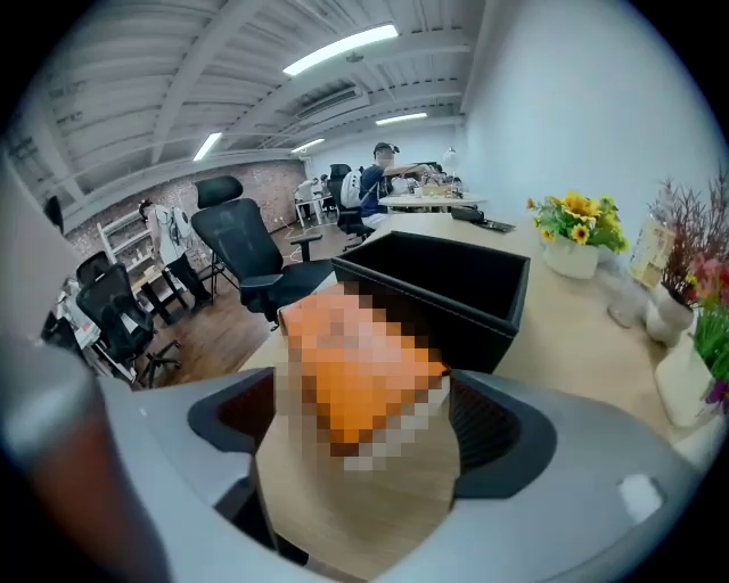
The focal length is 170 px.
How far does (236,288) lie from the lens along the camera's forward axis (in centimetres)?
226.0

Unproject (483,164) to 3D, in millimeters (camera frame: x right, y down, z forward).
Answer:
(2174, -2232, 2310)

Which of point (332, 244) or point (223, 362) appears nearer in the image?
point (223, 362)

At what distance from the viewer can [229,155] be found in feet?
10.718

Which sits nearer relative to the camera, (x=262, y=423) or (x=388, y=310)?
(x=262, y=423)

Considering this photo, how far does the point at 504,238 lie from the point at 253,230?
1.304m

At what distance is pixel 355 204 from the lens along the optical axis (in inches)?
73.34

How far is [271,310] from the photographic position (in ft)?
2.729

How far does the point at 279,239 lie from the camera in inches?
172.84

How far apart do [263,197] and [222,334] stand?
5129 mm

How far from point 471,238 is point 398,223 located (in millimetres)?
312

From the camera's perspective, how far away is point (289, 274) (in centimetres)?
114.1

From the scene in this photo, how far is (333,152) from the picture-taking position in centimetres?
490.7

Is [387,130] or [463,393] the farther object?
[387,130]

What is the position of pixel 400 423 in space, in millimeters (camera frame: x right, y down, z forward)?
(34, 123, 130)

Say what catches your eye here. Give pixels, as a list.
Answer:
- orange tissue pack [358,366]

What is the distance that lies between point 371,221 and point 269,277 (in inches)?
56.04

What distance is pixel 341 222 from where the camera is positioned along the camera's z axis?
6.755 ft
